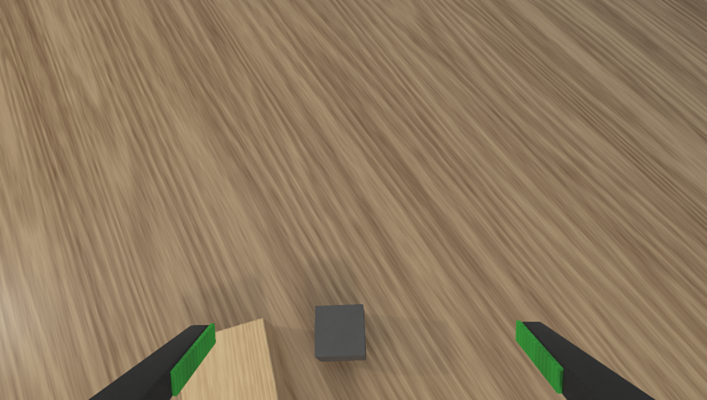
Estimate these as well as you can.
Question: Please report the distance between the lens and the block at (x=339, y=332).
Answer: That's 0.283 m.

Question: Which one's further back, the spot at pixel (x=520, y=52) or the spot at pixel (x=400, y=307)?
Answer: The spot at pixel (x=520, y=52) is farther.

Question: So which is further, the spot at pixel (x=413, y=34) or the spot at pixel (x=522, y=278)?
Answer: Probably the spot at pixel (x=413, y=34).

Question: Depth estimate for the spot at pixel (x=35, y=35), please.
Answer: Close to 0.471 m.

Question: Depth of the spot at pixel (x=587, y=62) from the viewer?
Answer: Looks like 0.415 m.

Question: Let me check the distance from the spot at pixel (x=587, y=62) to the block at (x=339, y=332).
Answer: Close to 0.351 m.

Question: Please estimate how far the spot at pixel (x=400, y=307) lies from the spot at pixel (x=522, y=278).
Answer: About 0.096 m, straight-line.

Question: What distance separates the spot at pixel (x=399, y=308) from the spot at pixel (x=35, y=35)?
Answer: They're about 0.492 m apart.

